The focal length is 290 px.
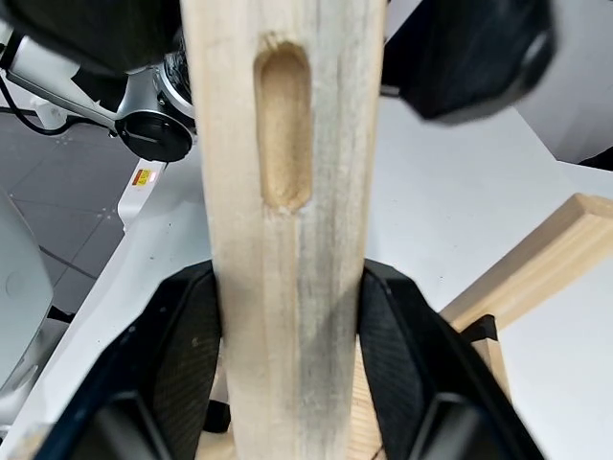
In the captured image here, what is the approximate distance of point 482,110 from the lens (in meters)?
0.085

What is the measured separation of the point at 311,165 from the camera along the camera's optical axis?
67 mm

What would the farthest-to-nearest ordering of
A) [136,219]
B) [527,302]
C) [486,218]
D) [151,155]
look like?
[486,218] → [136,219] → [151,155] → [527,302]

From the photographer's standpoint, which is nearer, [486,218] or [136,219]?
[136,219]

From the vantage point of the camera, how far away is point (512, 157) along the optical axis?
0.622 metres

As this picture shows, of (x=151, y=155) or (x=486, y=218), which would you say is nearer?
(x=151, y=155)

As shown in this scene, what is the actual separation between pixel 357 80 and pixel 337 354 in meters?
0.073

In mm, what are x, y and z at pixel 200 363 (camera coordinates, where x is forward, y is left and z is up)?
(73, 25, -29)

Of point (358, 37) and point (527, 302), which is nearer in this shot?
point (358, 37)

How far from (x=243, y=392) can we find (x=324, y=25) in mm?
101

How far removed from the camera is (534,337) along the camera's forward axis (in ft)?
1.197

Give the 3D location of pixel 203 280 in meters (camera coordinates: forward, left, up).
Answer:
(0.077, 0.026, -0.009)

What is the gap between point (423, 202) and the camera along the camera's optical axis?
1.645ft

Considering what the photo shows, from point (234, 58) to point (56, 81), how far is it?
29.8 centimetres

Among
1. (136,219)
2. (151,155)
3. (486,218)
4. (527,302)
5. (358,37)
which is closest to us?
(358,37)

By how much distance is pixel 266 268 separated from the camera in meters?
0.079

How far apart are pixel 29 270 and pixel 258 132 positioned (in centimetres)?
29.2

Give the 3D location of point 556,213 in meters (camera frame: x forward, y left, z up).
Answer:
(0.160, -0.142, 0.018)

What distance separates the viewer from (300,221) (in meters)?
0.073

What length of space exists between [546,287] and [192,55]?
8.78 inches

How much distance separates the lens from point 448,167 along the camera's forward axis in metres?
0.573

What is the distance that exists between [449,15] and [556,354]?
43.3 cm

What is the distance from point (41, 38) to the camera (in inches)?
2.82
